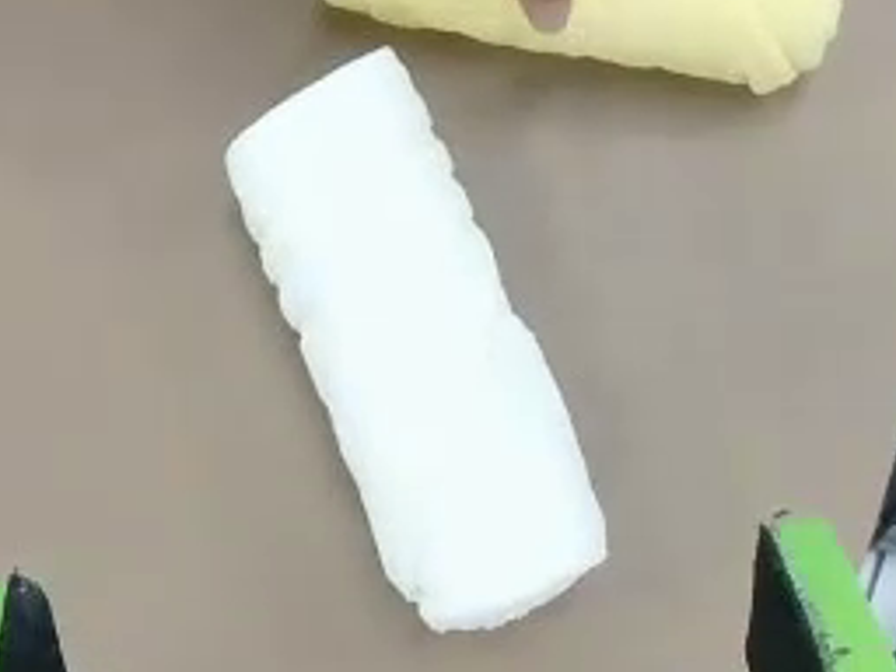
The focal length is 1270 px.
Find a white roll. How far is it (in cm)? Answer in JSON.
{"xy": [435, 386], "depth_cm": 46.0}
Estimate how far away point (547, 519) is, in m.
0.448
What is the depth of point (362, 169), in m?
0.473
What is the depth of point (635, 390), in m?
0.520
